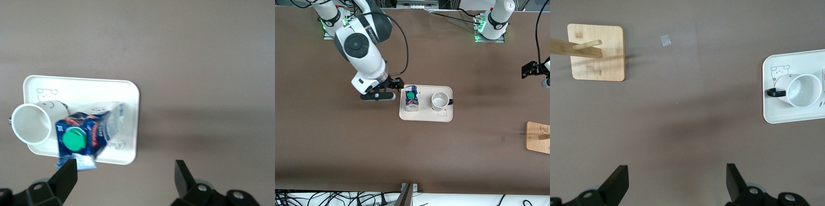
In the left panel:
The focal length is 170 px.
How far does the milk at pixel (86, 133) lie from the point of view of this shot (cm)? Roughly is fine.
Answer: 24 cm.
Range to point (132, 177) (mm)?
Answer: 451 mm.
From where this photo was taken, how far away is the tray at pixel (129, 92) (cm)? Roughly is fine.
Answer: 41 cm.
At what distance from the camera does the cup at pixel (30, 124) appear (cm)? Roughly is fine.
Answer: 41 cm.
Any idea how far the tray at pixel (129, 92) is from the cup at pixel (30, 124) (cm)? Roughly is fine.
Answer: 26 cm.
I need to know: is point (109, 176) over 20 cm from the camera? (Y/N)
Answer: Y.
